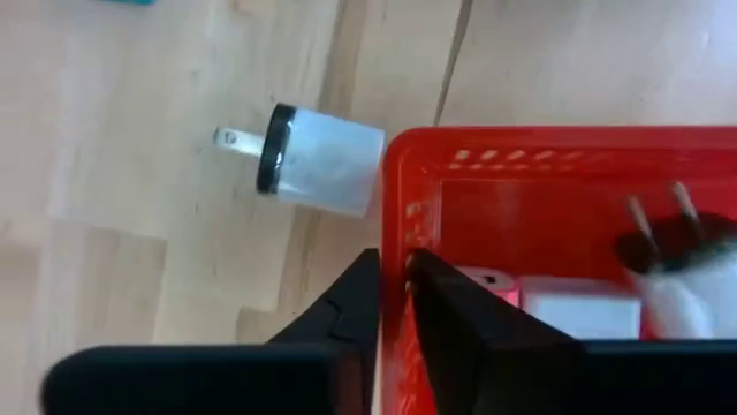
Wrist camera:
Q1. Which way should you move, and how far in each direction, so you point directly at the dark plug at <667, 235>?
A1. Right by 4 inches, then up by 0 inches

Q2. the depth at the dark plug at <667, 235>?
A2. Approximately 5 inches

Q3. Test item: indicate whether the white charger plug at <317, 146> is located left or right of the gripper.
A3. Left

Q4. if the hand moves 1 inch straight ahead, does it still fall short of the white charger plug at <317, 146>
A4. No

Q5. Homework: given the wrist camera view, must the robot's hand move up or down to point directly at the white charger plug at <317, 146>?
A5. Up

